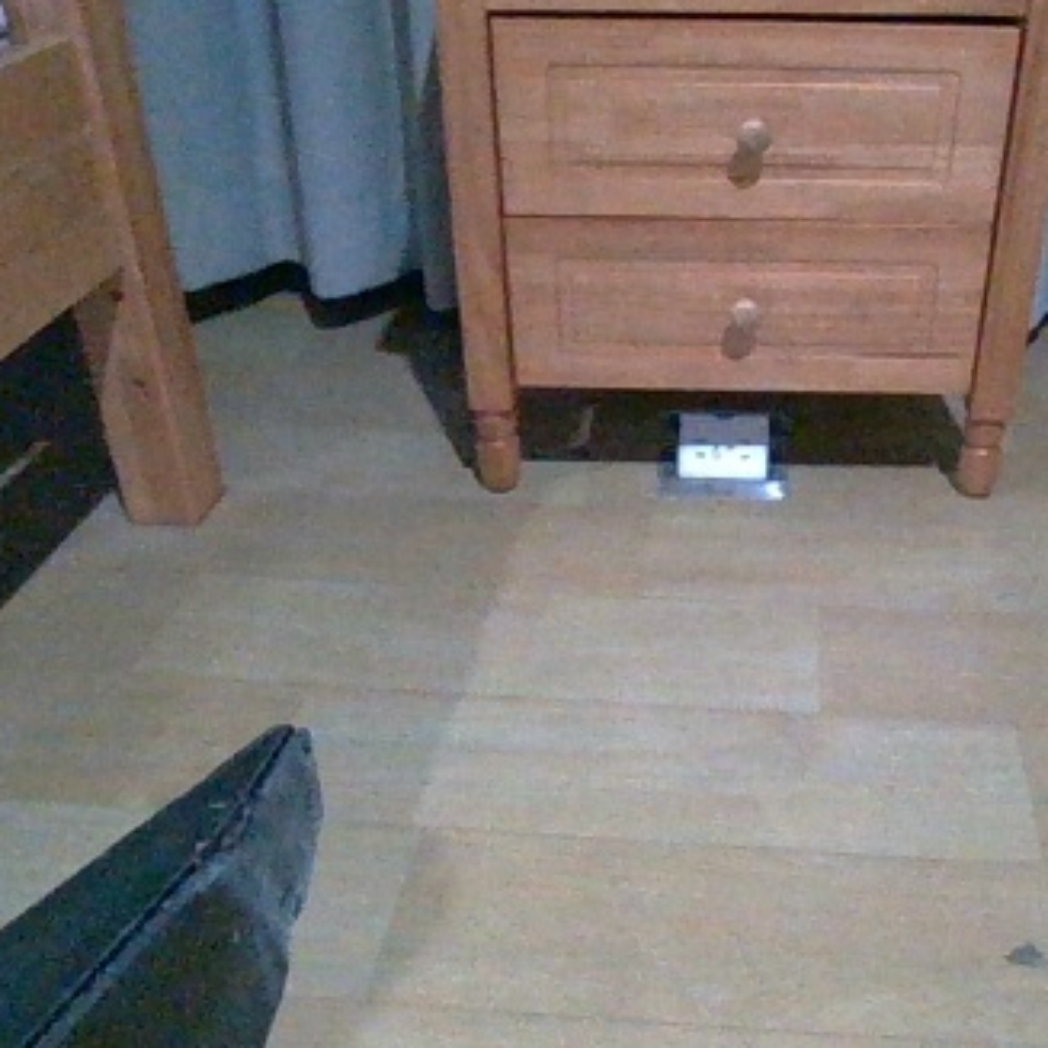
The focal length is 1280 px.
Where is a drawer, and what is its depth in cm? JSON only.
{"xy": [661, 120], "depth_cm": 91.6}
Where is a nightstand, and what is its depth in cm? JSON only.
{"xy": [754, 81], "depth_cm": 90.2}
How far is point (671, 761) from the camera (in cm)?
85.2
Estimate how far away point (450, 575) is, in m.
1.030
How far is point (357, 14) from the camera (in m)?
1.166
